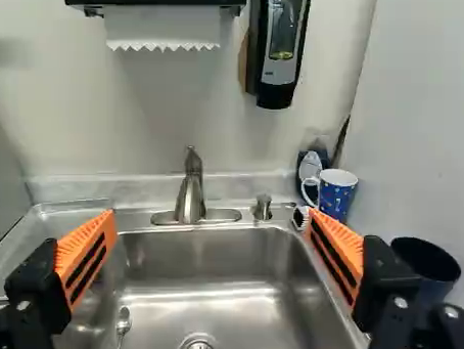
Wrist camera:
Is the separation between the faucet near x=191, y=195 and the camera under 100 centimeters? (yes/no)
Yes.

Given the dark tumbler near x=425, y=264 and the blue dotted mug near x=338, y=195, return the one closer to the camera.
The dark tumbler.

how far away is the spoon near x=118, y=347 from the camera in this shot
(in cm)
59.2 centimeters.

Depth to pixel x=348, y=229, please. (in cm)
16.0 centimeters.

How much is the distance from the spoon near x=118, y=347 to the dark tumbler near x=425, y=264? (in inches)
26.4 inches.

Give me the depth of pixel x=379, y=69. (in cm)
55.8 centimeters.

